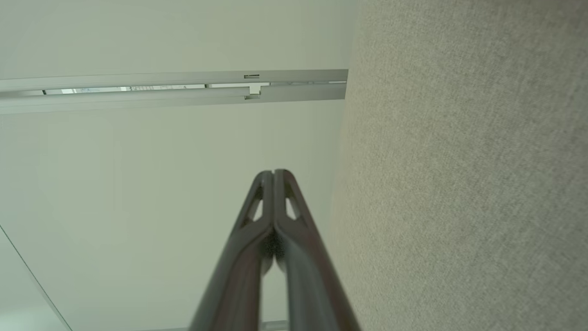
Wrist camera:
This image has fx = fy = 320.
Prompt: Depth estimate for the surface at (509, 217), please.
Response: 6.5 inches

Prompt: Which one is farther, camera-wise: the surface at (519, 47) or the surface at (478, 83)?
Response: the surface at (478, 83)

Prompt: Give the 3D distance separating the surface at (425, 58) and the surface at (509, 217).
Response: 4.6 inches

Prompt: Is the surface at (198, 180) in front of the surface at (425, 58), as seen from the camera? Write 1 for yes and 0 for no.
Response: 0

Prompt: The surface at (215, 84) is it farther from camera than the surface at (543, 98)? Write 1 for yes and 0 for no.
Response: 1

